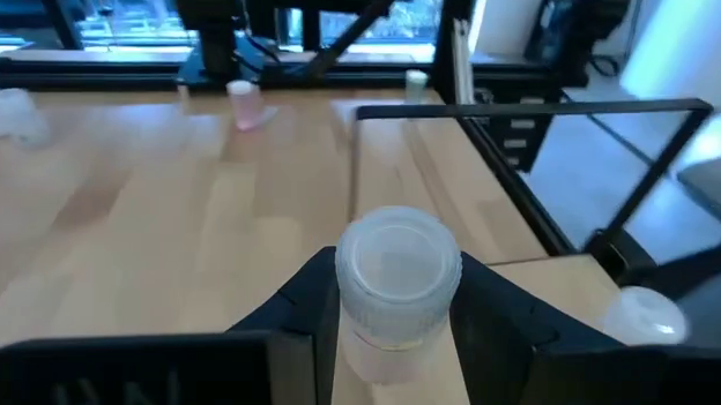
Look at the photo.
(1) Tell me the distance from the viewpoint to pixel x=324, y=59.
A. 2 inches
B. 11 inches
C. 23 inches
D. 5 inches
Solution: C
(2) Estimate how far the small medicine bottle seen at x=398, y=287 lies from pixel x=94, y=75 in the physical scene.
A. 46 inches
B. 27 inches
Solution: B
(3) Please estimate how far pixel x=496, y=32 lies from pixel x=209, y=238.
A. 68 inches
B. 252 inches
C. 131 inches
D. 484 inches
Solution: C
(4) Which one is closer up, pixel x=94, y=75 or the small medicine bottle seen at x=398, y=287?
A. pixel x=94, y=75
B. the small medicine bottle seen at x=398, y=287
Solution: B
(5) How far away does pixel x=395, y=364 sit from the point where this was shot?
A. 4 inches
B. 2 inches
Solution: A
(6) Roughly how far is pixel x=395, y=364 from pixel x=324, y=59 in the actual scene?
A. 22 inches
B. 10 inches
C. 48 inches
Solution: A
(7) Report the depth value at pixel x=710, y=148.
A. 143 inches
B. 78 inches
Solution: B
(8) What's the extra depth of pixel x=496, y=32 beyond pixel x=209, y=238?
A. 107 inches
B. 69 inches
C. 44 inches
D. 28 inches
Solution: A
